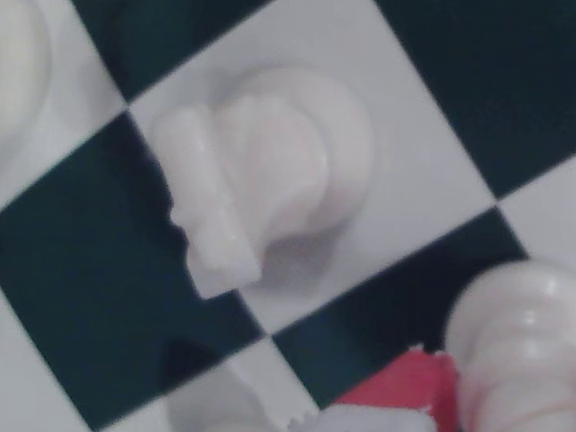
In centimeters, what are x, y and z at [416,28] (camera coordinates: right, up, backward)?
(1.6, 2.4, -12.3)

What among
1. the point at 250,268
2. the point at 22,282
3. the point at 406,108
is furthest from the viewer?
the point at 22,282

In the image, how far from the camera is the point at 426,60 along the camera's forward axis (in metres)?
0.123

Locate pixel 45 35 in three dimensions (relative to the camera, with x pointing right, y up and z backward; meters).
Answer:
(-0.037, 0.026, -0.138)

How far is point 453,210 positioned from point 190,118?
0.144 ft

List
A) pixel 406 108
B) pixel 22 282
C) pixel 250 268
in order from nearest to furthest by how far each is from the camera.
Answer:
pixel 250 268 < pixel 406 108 < pixel 22 282

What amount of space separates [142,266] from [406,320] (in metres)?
0.039

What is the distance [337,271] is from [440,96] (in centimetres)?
2.8

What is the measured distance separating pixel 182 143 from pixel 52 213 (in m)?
0.055

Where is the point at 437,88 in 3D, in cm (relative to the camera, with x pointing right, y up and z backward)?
(1.9, 1.6, -12.4)

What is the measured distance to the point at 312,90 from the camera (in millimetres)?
122

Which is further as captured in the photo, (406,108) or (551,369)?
(406,108)

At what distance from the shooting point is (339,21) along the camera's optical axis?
4.94 inches

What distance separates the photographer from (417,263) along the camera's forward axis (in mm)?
129

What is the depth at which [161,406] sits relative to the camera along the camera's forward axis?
146 millimetres

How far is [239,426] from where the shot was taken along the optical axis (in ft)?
0.460

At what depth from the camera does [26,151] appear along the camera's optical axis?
144 millimetres

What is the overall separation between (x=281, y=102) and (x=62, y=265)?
0.171ft

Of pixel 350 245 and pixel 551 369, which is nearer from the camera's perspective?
pixel 551 369

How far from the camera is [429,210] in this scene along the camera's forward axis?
127 millimetres

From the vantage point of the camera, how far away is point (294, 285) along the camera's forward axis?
0.135 m
